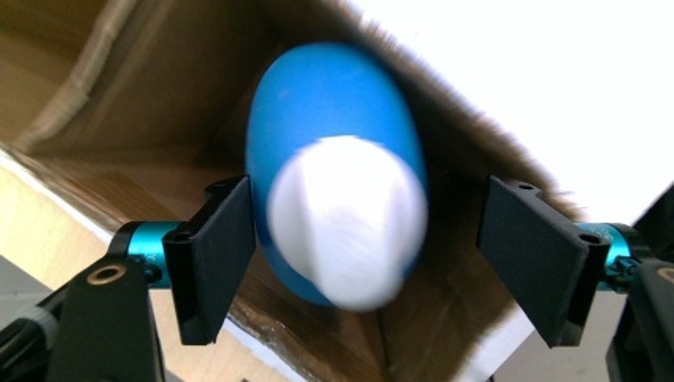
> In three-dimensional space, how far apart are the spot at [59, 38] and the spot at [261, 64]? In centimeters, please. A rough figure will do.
It comes to 12 centimeters.
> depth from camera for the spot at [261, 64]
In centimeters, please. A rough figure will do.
About 26 centimeters.
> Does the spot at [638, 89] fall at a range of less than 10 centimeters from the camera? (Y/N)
N
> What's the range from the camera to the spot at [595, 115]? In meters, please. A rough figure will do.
About 0.24 meters from the camera.
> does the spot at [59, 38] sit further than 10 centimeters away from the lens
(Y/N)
Y
